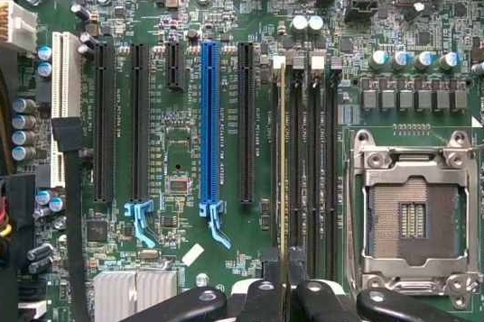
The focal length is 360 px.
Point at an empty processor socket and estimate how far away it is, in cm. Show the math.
Location: (414, 218)
Opposite edges: (361, 219), (478, 219)
Apparent size = 478 - 361 = 117 px
Physical size: about 6.8 cm
Depth = focal length * physical size / apparent size = 360 * 6.8 / 117 = 20.9 cm
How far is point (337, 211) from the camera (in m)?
0.205
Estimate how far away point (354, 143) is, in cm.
20.6
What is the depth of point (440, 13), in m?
0.209
